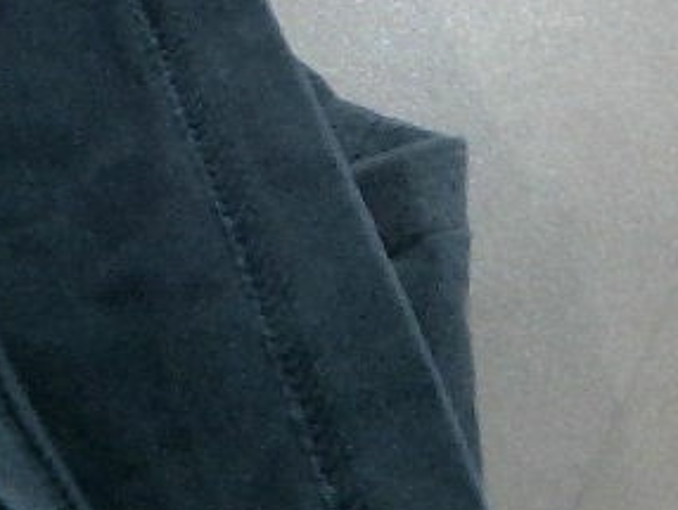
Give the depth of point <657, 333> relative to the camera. approximately 179 mm
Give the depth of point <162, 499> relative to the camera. approximately 173 mm
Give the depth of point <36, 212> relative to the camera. approximately 186 mm
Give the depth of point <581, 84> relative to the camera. approximately 195 mm
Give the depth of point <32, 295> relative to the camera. approximately 181 mm
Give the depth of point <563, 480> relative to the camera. approximately 172 mm
